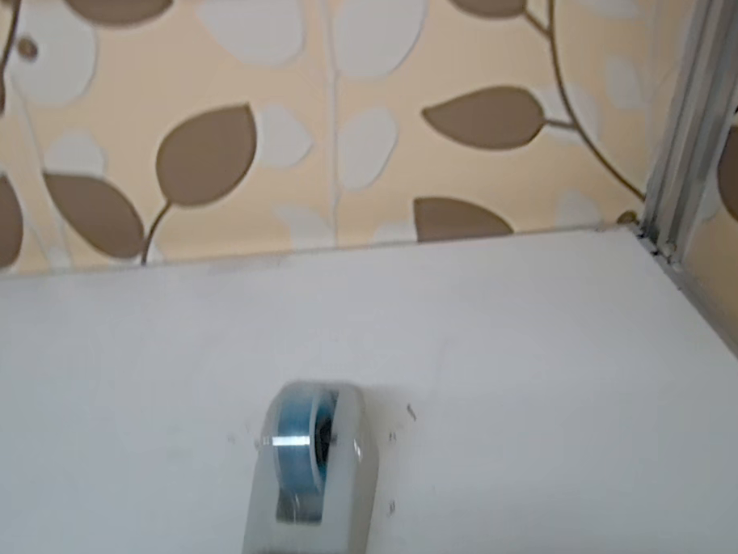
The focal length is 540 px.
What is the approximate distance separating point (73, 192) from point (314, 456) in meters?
0.39

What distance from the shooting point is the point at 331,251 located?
50.5 cm

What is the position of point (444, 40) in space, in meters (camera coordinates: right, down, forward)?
(0.061, -0.178, 0.451)

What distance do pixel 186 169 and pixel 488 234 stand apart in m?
0.29

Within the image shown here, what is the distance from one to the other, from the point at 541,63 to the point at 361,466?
0.35 metres

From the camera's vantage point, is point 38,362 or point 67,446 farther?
point 38,362

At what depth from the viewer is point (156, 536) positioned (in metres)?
0.28

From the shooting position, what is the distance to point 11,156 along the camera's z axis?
1.601 feet

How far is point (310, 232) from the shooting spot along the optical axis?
531 mm

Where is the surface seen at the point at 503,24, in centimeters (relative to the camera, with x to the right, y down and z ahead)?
(10.8, -18.8, 44.8)

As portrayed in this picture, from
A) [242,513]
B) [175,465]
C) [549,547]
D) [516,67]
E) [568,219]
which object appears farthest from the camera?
[568,219]

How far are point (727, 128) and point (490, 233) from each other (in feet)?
0.68

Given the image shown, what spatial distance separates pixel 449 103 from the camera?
47.6cm

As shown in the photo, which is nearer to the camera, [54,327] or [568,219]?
[54,327]

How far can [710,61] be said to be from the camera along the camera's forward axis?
445 millimetres

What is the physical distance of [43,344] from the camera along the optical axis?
1.385 feet

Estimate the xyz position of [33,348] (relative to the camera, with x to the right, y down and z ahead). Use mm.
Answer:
(-263, 53, 421)

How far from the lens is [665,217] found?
1.662 ft

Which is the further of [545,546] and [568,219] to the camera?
[568,219]

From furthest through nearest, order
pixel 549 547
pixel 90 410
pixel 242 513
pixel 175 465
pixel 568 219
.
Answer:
pixel 568 219 → pixel 90 410 → pixel 175 465 → pixel 242 513 → pixel 549 547

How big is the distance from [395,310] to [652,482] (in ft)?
0.68

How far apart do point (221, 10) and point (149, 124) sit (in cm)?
11.2

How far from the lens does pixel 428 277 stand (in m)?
0.46
